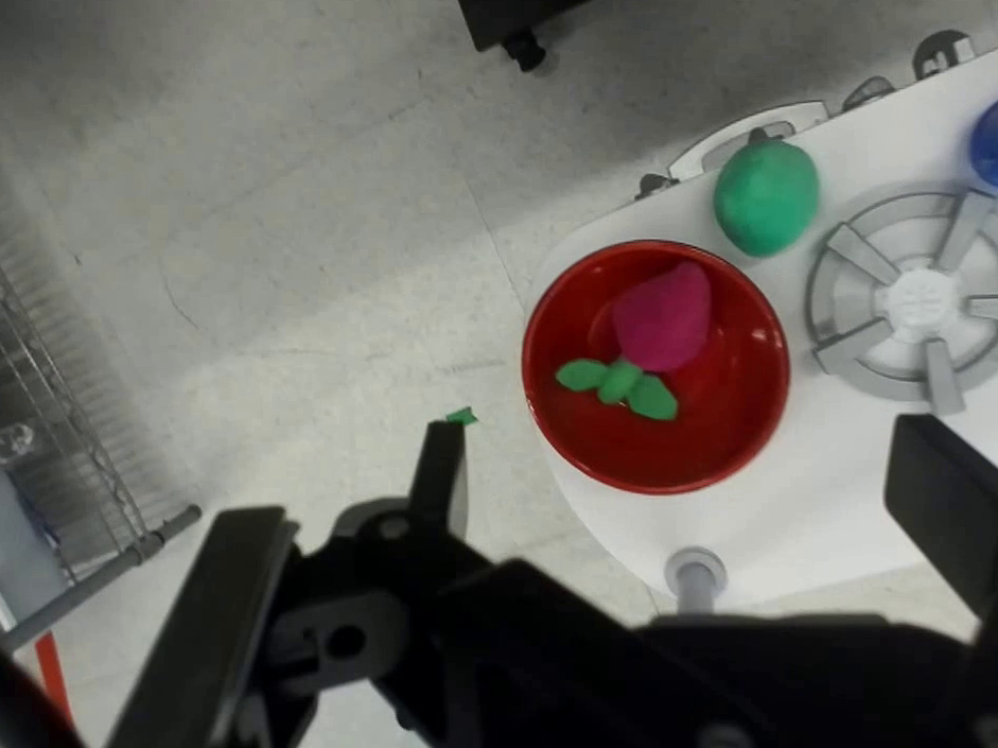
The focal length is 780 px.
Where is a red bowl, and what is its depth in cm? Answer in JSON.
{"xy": [651, 457], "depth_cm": 50.5}
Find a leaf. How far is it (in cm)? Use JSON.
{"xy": [651, 401], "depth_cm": 51.5}
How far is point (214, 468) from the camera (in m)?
1.19
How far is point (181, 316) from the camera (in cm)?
113.9
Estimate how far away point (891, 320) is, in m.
0.49
